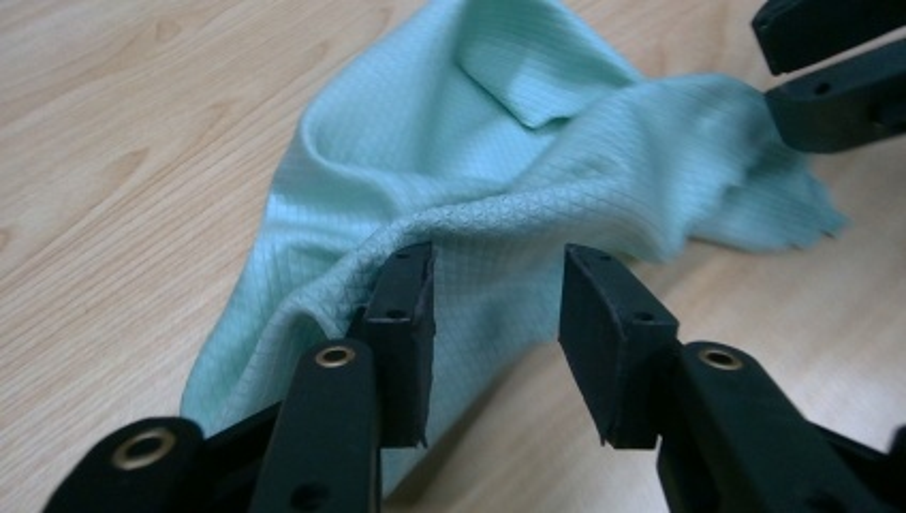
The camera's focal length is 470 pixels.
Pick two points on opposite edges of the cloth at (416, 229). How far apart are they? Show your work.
Physical size ≈ 15.1 cm
Endpoints: (206, 341), (712, 74)
Size in the image = √((712 − 206)² + (341 − 74)²) = 572 px
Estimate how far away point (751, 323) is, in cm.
13.6
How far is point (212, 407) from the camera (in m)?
0.110
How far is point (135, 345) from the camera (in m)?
0.140
